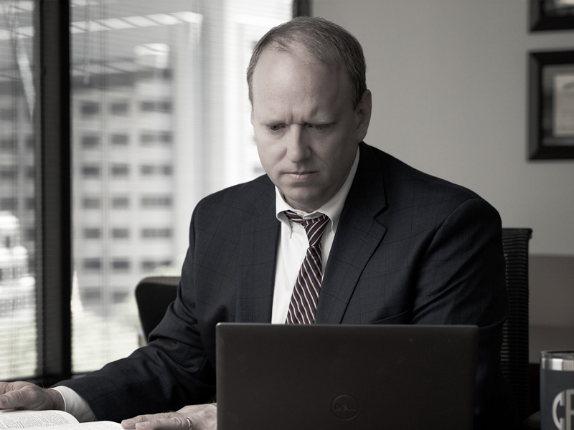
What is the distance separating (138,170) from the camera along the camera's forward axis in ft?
13.1

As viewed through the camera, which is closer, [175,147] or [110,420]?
[110,420]

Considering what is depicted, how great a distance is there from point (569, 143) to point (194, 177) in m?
1.50

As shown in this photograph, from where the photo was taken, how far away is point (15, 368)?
3621mm

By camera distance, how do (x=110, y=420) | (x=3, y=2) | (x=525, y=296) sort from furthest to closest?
(x=3, y=2), (x=525, y=296), (x=110, y=420)

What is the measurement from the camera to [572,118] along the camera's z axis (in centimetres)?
425

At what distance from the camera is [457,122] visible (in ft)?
14.7

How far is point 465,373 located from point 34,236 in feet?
9.31

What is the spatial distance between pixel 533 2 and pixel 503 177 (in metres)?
0.71

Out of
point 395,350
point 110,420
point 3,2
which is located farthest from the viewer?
point 3,2

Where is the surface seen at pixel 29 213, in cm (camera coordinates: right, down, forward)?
(-91, -1, 364)

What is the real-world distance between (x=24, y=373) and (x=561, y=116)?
231 centimetres

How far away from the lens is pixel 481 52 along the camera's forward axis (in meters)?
4.43

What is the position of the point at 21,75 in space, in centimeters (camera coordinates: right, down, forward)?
(-93, -49, 359)

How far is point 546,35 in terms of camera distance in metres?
4.28

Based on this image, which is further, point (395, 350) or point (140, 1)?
point (140, 1)

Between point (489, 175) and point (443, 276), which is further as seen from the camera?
point (489, 175)

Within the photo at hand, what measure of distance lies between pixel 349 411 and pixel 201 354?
625mm

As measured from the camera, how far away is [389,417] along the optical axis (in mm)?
1037

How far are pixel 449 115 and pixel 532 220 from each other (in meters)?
0.57

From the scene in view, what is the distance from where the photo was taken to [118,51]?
3.89m

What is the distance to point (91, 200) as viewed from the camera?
12.6 feet

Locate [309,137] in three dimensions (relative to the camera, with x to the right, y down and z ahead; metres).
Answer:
(0.03, -0.11, 1.50)
